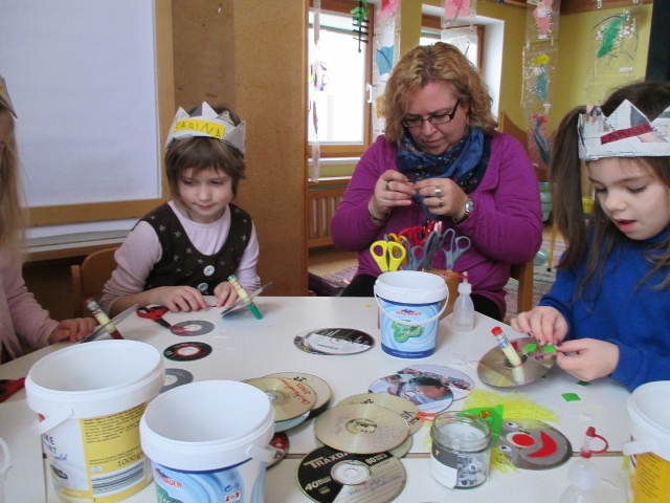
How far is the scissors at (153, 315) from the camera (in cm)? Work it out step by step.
Edges: (136, 311), (171, 326)
Real size parallel to the image plane ≈ 8.0 cm
Size in the image = √((171 - 136)² + (326 - 311)²) = 38 px
Focal length ≈ 520 px
Depth = focal length · real size / size in the image = 520 · 8.0 / 38 = 109.5 cm
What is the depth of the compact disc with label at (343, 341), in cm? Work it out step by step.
Edges: (303, 341), (374, 341)
Real size parallel to the image plane ≈ 12.6 cm
Size in the image = 374 - 303 = 71 px
Depth = focal length · real size / size in the image = 520 · 12.6 / 71 = 92.3 cm
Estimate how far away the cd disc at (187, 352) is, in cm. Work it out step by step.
Edges: (163, 353), (212, 350)
Real size parallel to the image plane ≈ 8.4 cm
Size in the image = √((212 - 163)² + (353 - 350)²) = 49 px
Depth = focal length · real size / size in the image = 520 · 8.4 / 49 = 89.1 cm
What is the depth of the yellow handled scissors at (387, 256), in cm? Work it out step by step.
Edges: (369, 252), (406, 252)
Real size parallel to the image plane ≈ 7.2 cm
Size in the image = 406 - 369 = 37 px
Depth = focal length · real size / size in the image = 520 · 7.2 / 37 = 101.2 cm
